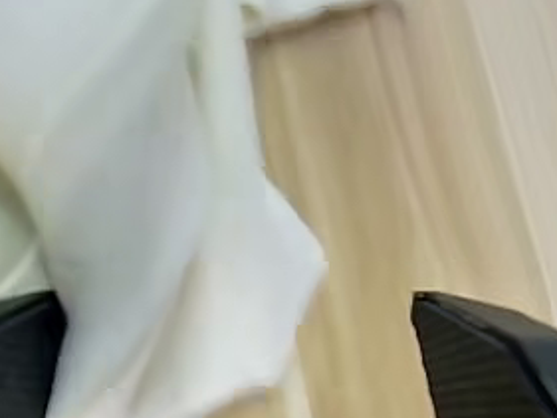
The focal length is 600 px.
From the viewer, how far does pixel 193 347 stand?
4.08 inches

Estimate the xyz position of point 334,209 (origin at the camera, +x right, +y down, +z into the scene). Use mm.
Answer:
(14, 0, 165)

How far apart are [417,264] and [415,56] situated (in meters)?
0.075

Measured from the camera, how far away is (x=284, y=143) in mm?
158

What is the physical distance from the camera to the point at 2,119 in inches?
3.26

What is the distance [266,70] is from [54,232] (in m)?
0.088

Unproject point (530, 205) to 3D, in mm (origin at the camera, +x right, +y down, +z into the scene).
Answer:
(94, 0, 247)

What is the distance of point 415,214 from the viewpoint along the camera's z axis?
19.2 centimetres

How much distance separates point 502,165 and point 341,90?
8.7 cm

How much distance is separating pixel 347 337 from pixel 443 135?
9.3cm

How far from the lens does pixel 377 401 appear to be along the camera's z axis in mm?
153

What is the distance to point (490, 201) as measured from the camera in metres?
0.227

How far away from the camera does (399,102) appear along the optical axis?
0.203m

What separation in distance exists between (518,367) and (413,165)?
0.133 metres

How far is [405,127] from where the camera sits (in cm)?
20.1

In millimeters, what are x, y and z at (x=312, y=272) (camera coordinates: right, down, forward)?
(8, 15, 146)

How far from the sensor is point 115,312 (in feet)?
0.299
